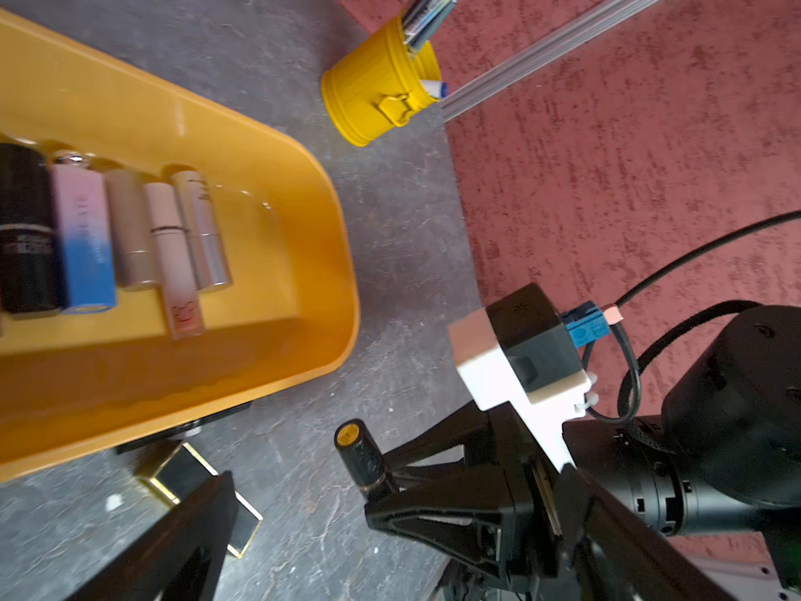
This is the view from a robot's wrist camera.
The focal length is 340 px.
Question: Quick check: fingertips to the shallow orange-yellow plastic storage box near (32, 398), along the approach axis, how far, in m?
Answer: 0.060

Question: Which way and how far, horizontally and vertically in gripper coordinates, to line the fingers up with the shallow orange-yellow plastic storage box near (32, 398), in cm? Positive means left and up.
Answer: +17.2, -2.4

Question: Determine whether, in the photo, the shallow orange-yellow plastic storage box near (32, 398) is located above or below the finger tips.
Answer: above

